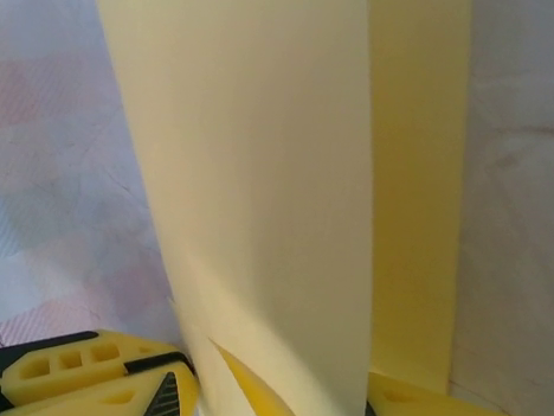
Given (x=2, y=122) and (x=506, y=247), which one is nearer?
(x=506, y=247)

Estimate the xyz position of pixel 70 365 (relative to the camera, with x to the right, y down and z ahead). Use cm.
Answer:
(-7.5, 5.7, 16.3)

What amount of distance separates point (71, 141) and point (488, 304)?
0.165m

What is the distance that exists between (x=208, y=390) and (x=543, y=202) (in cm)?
12.8

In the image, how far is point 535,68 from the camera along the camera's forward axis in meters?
0.063

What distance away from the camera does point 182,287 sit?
0.155 m

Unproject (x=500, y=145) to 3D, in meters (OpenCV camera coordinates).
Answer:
(0.032, -0.009, 0.070)

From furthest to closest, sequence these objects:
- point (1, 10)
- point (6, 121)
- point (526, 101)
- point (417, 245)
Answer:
point (6, 121)
point (1, 10)
point (417, 245)
point (526, 101)

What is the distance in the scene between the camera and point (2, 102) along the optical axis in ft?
0.763

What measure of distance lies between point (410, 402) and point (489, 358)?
1.8cm

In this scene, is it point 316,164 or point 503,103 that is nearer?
point 503,103

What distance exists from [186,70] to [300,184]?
4.3 centimetres

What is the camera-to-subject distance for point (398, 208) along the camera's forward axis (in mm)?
86

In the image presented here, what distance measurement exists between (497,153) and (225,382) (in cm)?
10.9

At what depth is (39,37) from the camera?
173 millimetres

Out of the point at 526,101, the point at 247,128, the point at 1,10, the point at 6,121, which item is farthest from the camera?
the point at 6,121

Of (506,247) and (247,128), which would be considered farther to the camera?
(247,128)

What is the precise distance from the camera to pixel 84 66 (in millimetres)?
155

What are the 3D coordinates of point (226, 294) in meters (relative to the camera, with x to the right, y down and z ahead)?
(-0.015, 0.025, 0.133)

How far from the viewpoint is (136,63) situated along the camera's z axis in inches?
5.13

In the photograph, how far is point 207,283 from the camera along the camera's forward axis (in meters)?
0.141

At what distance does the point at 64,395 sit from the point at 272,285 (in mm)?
89

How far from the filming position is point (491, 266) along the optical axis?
0.252 ft
